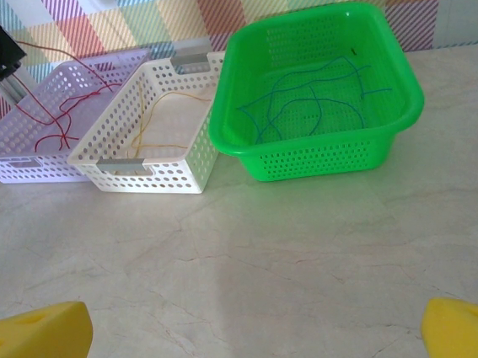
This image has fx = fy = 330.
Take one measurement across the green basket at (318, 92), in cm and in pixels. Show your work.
Physical size ≈ 26.5 cm
Edges: (214, 102), (416, 79)
Size in the image = sqrt((416 - 214)^2 + (102 - 79)^2) = 203 px
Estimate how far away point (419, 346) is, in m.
0.302
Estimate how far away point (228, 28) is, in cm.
68.1
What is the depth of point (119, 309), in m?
0.403
